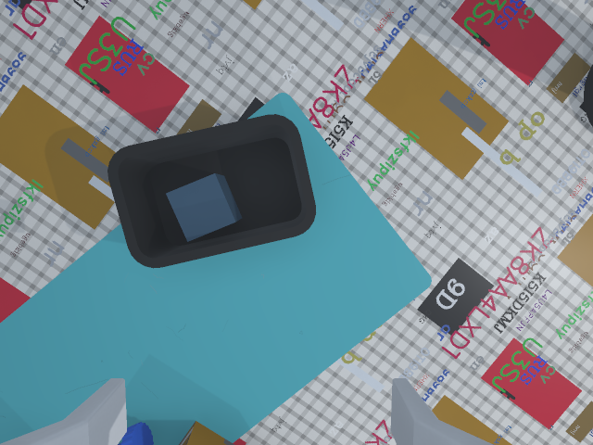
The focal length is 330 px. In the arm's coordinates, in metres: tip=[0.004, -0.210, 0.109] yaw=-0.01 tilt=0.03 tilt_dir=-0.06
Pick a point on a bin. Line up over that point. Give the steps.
Bin: at (245, 172)
Spot straight below the gripper: (273, 272)
Error right in the picture ≈ -0.023 m
Error up in the picture ≈ 0.082 m
Picture right, in the arm's axes = (cos(yaw), sin(yaw)) = (cos(-0.01), sin(-0.01)) = (1.000, -0.010)
Picture up, in the arm's axes = (-sin(yaw), cos(yaw)) = (0.010, 1.000)
Move = error right × picture right + error up × picture up = -0.023 × (1.000, -0.010) + 0.082 × (0.010, 1.000) = (-0.022, 0.082) m
Goal = tip + move = (0.004, -0.210) + (-0.022, 0.082) = (-0.018, -0.128) m
Length of the move = √((-0.022)² + 0.082²) = 0.085 m
Already lined up (within 0.02 m)? 0.085 ≥ 0.02, so no
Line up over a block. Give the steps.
Block: at (204, 206)
Spot straight below the gripper: (273, 272)
Error right in the picture ≈ -0.047 m
Error up in the picture ≈ 0.057 m
Picture right, in the arm's axes = (cos(yaw), sin(yaw)) = (cos(-0.01), sin(-0.01)) = (1.000, -0.010)
Picture up, in the arm's axes = (-sin(yaw), cos(yaw)) = (0.010, 1.000)
Move = error right × picture right + error up × picture up = -0.047 × (1.000, -0.010) + 0.057 × (0.010, 1.000) = (-0.046, 0.057) m
Goal = tip + move = (0.004, -0.210) + (-0.046, 0.057) = (-0.042, -0.153) m
Length of the move = √((-0.046)² + 0.057²) = 0.073 m
Already lined up (within 0.02 m)? 0.073 ≥ 0.02, so no
